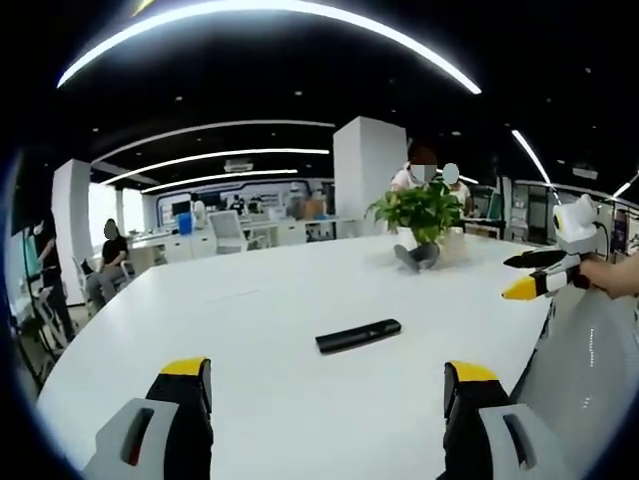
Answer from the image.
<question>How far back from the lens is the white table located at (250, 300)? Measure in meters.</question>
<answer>Approx. 0.501 meters.</answer>
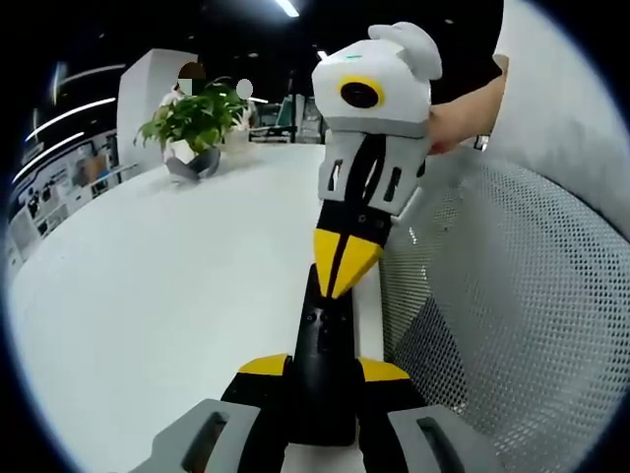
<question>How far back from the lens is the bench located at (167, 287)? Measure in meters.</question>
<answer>Approx. 0.161 meters.</answer>
